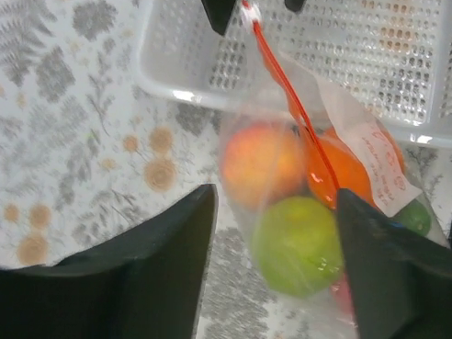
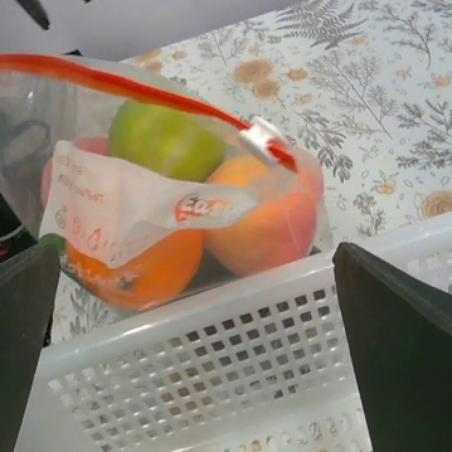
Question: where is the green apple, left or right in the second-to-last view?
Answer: right

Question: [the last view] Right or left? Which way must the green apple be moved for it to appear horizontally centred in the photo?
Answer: right

